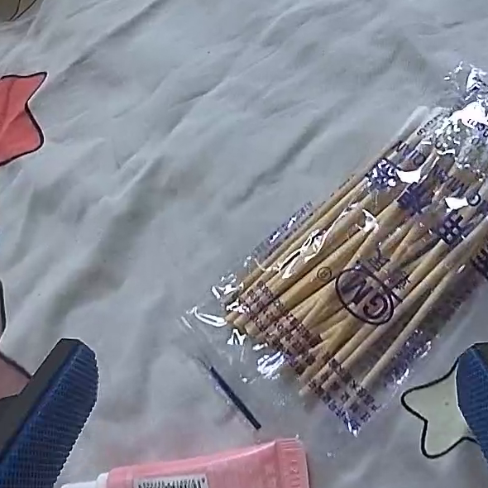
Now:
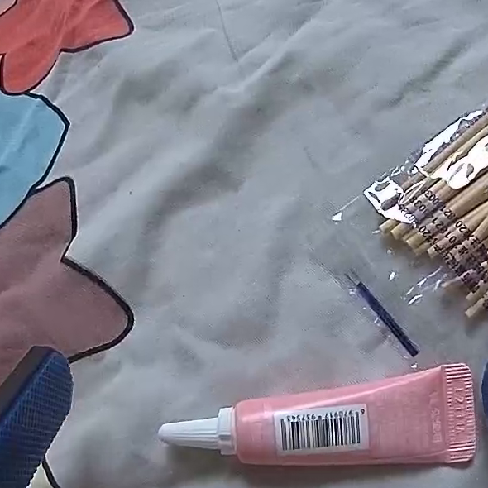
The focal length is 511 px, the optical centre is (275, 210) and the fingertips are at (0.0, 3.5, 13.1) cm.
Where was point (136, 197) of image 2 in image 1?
[42, 299]
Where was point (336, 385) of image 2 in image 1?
[191, 455]
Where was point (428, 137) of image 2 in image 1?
[273, 230]
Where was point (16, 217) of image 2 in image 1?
out of view
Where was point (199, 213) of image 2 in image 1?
[89, 310]
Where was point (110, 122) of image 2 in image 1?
[25, 231]
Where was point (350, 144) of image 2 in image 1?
[205, 242]
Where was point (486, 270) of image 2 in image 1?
[314, 355]
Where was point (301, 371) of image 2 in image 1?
[165, 442]
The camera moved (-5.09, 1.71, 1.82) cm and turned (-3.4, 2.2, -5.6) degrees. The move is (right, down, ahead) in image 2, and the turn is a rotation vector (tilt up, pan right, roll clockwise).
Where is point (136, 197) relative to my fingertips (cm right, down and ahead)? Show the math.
Same point in image 1: (42, 299)
Lens distortion: too large to triangulate
Estimated depth ≈ 15.1 cm
Right of the camera = (x − centre x) × depth ÷ focal length = (136 − 275) × 15.1 ÷ 511 = -4.1 cm
Down from the camera = (y − centre y) × depth ÷ focal length = (197 − 210) × 15.1 ÷ 511 = -0.4 cm
From the fingertips = (right, down, depth) − fingertips = (-4.1, -0.4, 15.1) − (0.0, 3.5, 13.1) = (-4.1, -3.9, 2.0) cm
Would closing now pinch that exact spot? no
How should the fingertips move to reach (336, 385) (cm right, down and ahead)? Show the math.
Same point in image 1: (191, 455)
Lens distortion: too large to triangulate
Estimated depth ≈ 12.1 cm
Right of the camera ≈ 1.5 cm
Down from the camera ≈ 4.4 cm
From the fingertips = (right, down, depth) − fingertips = (1.5, 4.4, 12.1) − (0.0, 3.5, 13.1) = (1.5, 0.9, -1.0) cm
Would closing now pinch that exact spot? yes
